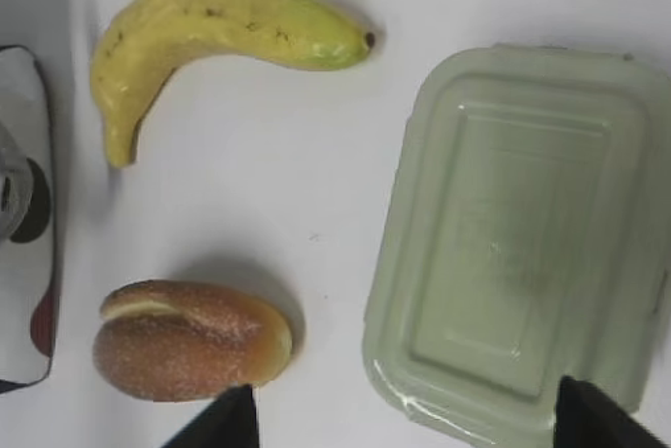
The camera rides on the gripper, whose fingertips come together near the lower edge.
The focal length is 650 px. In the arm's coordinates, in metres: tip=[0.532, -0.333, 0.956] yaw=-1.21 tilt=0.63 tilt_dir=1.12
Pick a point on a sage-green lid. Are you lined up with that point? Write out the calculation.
Sage-green lid: at (546, 179)
Where the gripper would land if lowered vertically: (541, 371)
Gap right in the image: about 0.002 m
Gap up in the image: about 0.065 m
Image right, in the arm's axes = (cos(yaw), sin(yaw)) = (cos(-1.21), sin(-1.21)) = (0.353, -0.936)
Image up, in the arm's axes = (-sin(yaw), cos(yaw)) = (0.936, 0.353)
Move = gap right * image right + gap up * image up = 0.002 * (0.353, -0.936) + 0.065 * (0.936, 0.353) = (0.062, 0.021) m
Target = tip + move = (0.532, -0.333) + (0.062, 0.021) = (0.594, -0.312) m
Length of the move = sqrt(0.062^2 + 0.021^2) = 0.065 m
Lined up (within 0.02 m)? 0.065 >= 0.02, so no
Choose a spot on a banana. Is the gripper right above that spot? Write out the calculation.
Banana: at (156, 36)
Where the gripper would land if lowered vertically: (541, 371)
Gap right in the image: about -0.210 m
Gap up in the image: about 0.164 m
Image right, in the arm's axes = (cos(yaw), sin(yaw)) = (cos(-1.21), sin(-1.21)) = (0.353, -0.936)
Image up, in the arm's axes = (-sin(yaw), cos(yaw)) = (0.936, 0.353)
Move = gap right * image right + gap up * image up = -0.210 * (0.353, -0.936) + 0.164 * (0.936, 0.353) = (0.079, 0.254) m
Target = tip + move = (0.532, -0.333) + (0.079, 0.254) = (0.611, -0.079) m
Length of the move = sqrt(0.079^2 + 0.254^2) = 0.266 m
Lined up (within 0.02 m)? 0.266 >= 0.02, so no
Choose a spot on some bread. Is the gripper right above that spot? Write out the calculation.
Bread: at (173, 340)
Where the gripper would land if lowered vertically: (541, 371)
Gap right in the image: about -0.180 m
Gap up in the image: about 0.006 m
Image right, in the arm's axes = (cos(yaw), sin(yaw)) = (cos(-1.21), sin(-1.21)) = (0.353, -0.936)
Image up, in the arm's axes = (-sin(yaw), cos(yaw)) = (0.936, 0.353)
Move = gap right * image right + gap up * image up = -0.180 * (0.353, -0.936) + 0.006 * (0.936, 0.353) = (-0.058, 0.171) m
Target = tip + move = (0.532, -0.333) + (-0.058, 0.171) = (0.474, -0.162) m
Length of the move = sqrt((-0.058)^2 + 0.171^2) = 0.181 m
Lined up (within 0.02 m)? 0.181 >= 0.02, so no
